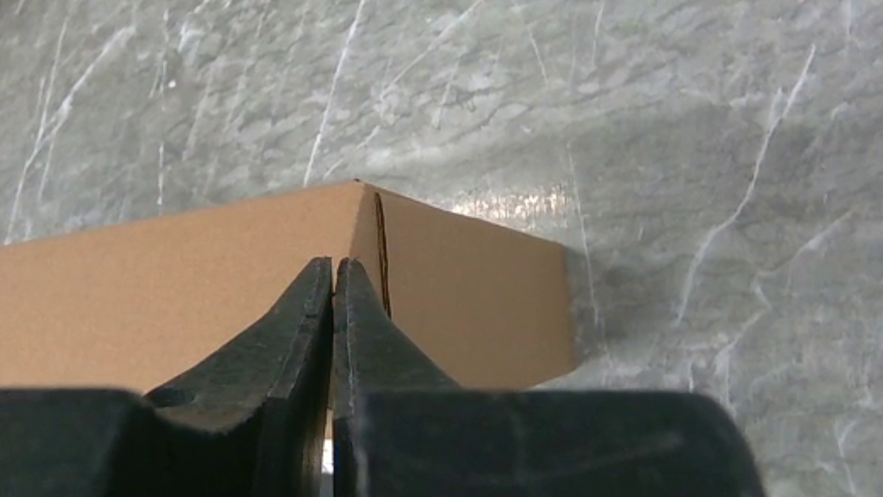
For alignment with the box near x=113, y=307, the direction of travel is left.
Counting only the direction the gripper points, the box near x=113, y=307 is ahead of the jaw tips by 2.4 cm.
